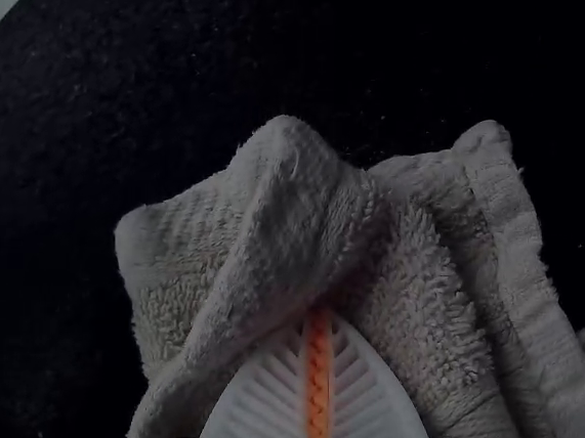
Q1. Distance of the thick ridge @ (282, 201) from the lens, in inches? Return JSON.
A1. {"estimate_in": 4.2}

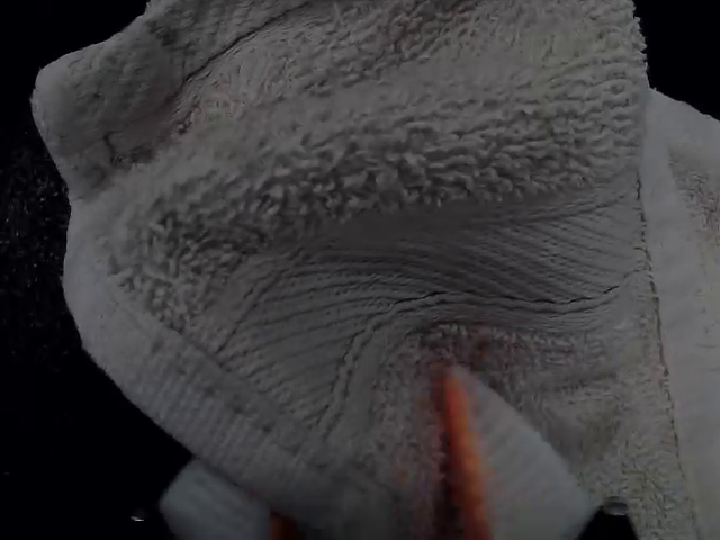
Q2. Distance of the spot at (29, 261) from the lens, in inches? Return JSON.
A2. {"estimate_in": 4.1}

